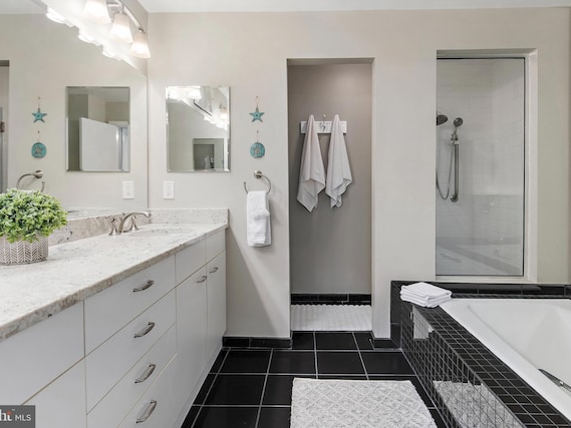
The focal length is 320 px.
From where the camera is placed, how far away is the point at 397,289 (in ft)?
7.32

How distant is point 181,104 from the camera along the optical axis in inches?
92.5

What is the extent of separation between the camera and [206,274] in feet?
6.17

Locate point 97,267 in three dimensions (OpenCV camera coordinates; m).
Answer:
(-0.60, 0.17, 1.03)

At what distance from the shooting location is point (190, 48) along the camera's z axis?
2330 millimetres

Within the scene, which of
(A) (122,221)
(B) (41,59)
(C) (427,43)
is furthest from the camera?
(C) (427,43)

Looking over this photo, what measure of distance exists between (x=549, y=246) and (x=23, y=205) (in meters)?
3.06

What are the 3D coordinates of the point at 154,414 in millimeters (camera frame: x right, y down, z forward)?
(-489, 748, 1191)

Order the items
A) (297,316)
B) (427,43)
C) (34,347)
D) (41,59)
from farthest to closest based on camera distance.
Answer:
(297,316) > (427,43) > (41,59) > (34,347)

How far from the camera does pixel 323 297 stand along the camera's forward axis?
3.23 meters

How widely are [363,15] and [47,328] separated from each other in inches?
100

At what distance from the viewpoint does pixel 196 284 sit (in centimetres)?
170

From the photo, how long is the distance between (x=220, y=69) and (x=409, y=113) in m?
1.41

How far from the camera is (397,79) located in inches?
90.2

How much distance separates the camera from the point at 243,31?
2312 mm

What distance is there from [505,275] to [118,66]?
122 inches

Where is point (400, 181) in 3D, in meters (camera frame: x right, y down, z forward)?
(0.84, -0.23, 2.33)

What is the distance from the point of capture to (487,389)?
1079 millimetres

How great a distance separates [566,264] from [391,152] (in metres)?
1.49

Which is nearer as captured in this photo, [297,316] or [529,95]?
[529,95]

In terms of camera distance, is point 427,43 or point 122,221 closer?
point 122,221

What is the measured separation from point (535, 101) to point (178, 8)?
2638mm
